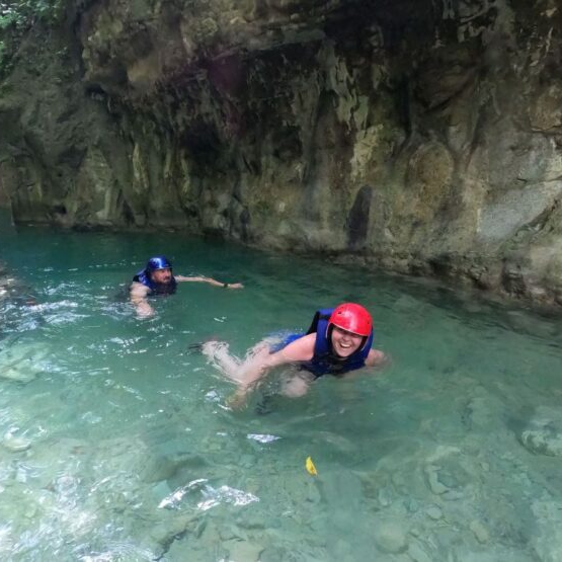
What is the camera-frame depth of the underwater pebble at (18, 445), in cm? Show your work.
Edge pixels: (2, 445), (30, 445)
True size across the line of sight: about 21.2 cm
Size in pixels = 30 - 2 = 28 px
Focal length: about 460 px
Depth = focal length * true size / size in pixels = 460 * 21.2 / 28 = 348.3 cm
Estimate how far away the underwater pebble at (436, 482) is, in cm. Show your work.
Edge pixels: (427, 467), (442, 494)
True size across the line of sight: about 20.3 cm
Size in pixels = sqrt((442 - 427)^2 + (494 - 467)^2) = 31 px
Depth = focal length * true size / size in pixels = 460 * 20.3 / 31 = 301.2 cm
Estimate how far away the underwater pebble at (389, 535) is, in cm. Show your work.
Edge pixels: (375, 538), (407, 538)
True size across the line of sight: about 17.8 cm
Size in pixels = 407 - 375 = 32 px
Depth = focal length * true size / size in pixels = 460 * 17.8 / 32 = 255.9 cm
